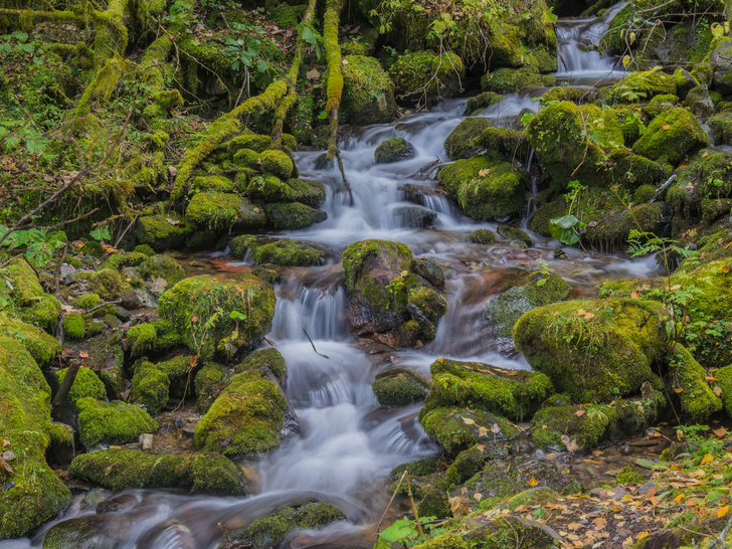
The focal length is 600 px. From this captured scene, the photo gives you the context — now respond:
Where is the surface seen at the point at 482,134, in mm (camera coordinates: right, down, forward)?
(2138, -2594, 11272)

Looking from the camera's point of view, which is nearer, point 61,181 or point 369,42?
point 61,181

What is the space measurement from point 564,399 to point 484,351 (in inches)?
72.0

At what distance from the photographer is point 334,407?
6518mm

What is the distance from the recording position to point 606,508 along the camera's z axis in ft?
11.1

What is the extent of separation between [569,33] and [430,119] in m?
5.71

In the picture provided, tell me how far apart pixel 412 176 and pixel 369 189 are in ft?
3.51

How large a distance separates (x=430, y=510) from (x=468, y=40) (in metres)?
12.9

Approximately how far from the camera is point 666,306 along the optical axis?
5.75 meters

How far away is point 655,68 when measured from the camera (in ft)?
9.78

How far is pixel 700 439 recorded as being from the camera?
4.46m

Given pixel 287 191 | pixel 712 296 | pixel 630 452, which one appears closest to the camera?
pixel 630 452

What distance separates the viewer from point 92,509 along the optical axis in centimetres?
460

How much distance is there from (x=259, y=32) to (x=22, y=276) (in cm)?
875

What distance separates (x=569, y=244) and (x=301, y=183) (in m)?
4.73

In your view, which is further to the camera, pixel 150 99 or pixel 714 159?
pixel 150 99

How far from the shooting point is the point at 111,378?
6.06m

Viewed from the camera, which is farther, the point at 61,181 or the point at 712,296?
the point at 61,181

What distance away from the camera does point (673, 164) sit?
379 inches

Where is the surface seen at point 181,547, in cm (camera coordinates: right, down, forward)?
(-137, 203, 433)

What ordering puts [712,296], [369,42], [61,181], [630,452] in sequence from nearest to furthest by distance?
[630,452] < [712,296] < [61,181] < [369,42]

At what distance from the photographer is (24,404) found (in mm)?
5008

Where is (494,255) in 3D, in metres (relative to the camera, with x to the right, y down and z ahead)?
(1.95, -0.28, 9.28)
